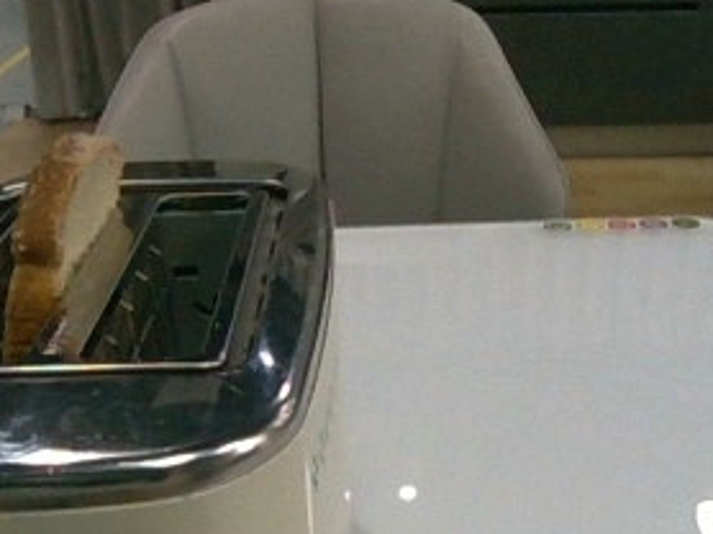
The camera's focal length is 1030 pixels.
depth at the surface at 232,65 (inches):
43
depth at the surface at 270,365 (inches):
12
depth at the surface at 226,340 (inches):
12
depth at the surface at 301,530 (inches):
12
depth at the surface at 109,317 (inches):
14
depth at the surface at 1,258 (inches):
15
